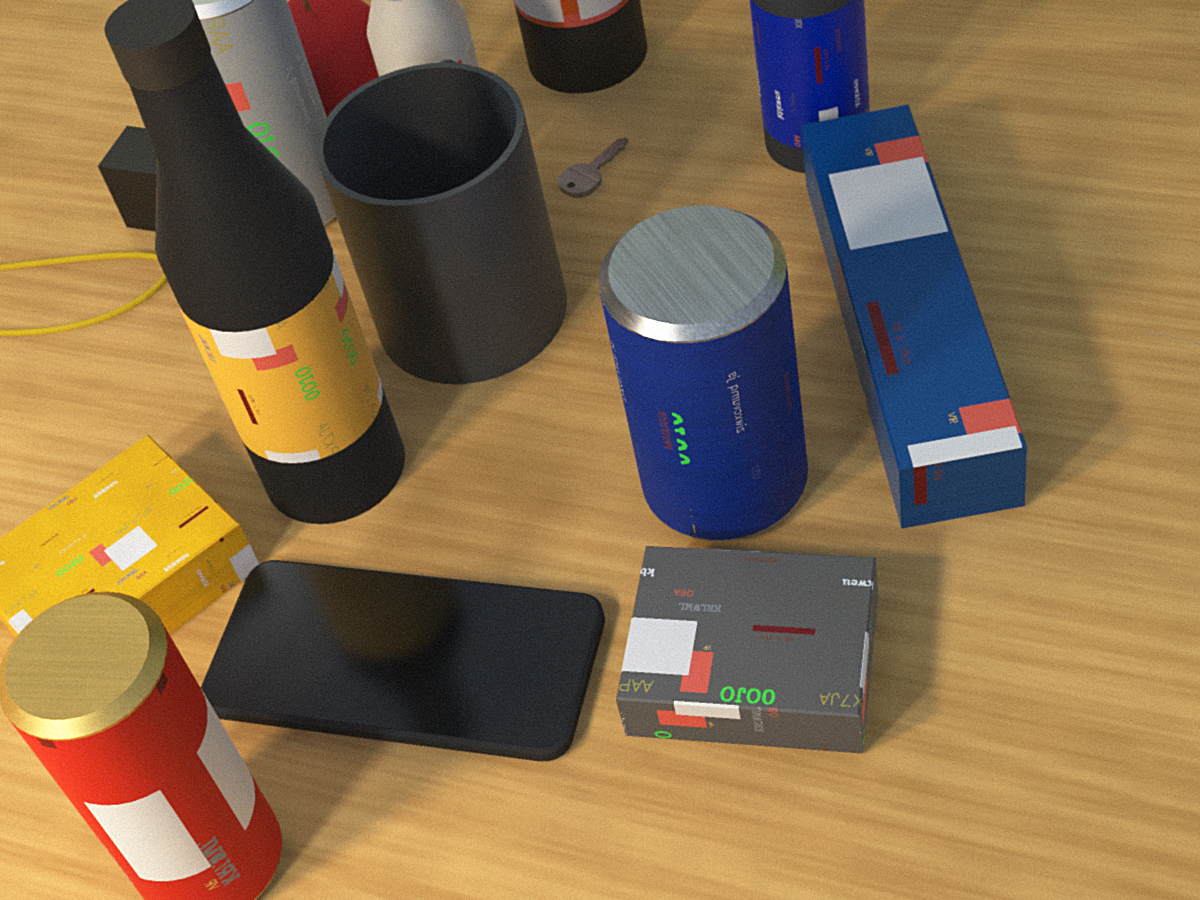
Checking: how far is point <54, 340> from my camera right now?
85.1 centimetres
Checking: how far is the can seen at <139, 750> from my camera right now?
56.5 centimetres
Checking: how far is the phone seen at <407, 659> from my camera right now?
69.9 centimetres
Checking: how far is point <1102, 180> from my camera right now?
81.5 centimetres
Checking: how far is the box seen at <750, 649> from my camera right now?
65.8 centimetres
